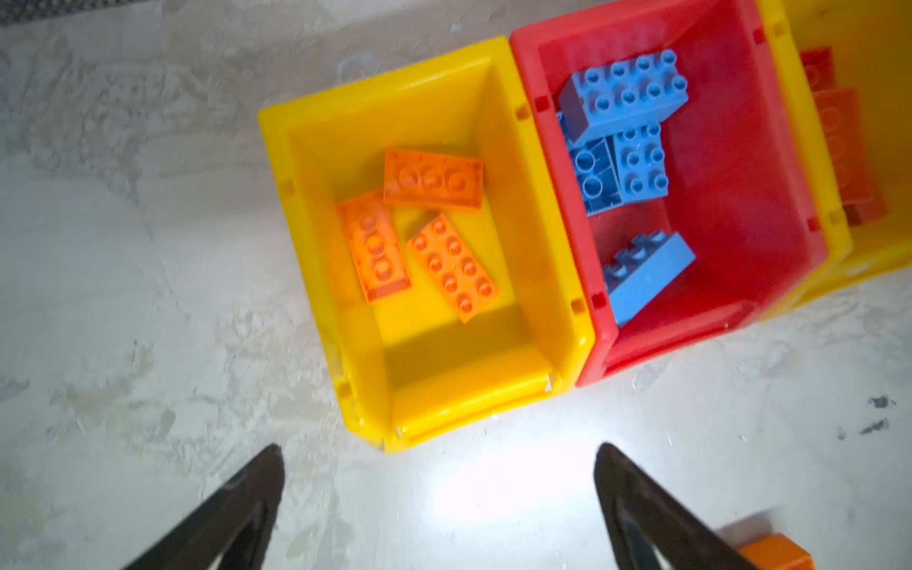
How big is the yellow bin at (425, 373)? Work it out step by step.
Real size ≈ 18.0 cm
Edge pixels: (382, 75), (481, 417)
Size in pixels = √((481 − 382)² + (417 − 75)²) = 356 px
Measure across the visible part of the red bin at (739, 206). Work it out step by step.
Real size ≈ 11.8 cm
Edge pixels: (559, 204), (792, 139)
Size in pixels = √((792 − 559)² + (204 − 139)²) = 242 px
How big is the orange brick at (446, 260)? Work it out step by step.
Real size ≈ 6.4 cm
Edge pixels: (423, 227), (482, 309)
Size in pixels = √((482 − 423)² + (309 − 227)²) = 101 px
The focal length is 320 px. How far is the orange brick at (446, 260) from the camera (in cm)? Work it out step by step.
Depth = focal length × real size / size in pixels = 320 × 6.4 / 101 = 20.3 cm
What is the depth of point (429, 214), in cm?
22.2
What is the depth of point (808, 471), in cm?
23.8
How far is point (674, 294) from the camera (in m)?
0.221
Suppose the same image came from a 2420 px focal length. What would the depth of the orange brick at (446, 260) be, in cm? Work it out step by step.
Depth = focal length × real size / size in pixels = 2420 × 6.4 / 101 = 153.3 cm
